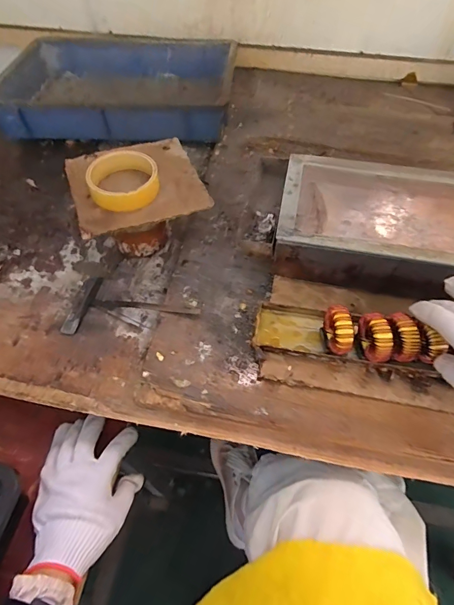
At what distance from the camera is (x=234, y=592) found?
0.433 m

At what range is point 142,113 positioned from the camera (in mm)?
617

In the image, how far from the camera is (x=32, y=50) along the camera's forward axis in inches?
28.88

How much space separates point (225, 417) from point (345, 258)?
0.228m

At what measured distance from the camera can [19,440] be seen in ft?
1.715

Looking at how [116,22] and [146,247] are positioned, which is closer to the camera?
[146,247]

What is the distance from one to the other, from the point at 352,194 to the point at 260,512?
416 mm

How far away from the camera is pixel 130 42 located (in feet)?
2.595

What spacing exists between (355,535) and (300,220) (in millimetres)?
340

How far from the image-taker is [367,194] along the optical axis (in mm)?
480

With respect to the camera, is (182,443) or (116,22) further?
(182,443)

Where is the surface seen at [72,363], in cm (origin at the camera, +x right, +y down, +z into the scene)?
(-19.3, 7.5, 47.5)

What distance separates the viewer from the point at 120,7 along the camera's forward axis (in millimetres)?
803

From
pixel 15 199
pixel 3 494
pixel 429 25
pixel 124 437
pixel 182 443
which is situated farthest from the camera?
pixel 182 443

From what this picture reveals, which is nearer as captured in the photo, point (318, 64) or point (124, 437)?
point (124, 437)

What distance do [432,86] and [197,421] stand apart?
874 mm

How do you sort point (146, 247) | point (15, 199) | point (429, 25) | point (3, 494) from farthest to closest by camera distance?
point (429, 25) → point (15, 199) → point (146, 247) → point (3, 494)

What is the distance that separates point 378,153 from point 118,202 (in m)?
0.488

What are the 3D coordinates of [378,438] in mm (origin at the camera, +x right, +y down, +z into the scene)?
(159, 143, 404)

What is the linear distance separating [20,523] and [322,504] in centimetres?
35.3

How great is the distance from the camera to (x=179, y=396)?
16.94 inches

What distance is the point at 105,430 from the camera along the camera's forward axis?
50.6cm

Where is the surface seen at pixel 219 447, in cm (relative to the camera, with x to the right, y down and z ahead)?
(-1.8, 32.6, 86.5)
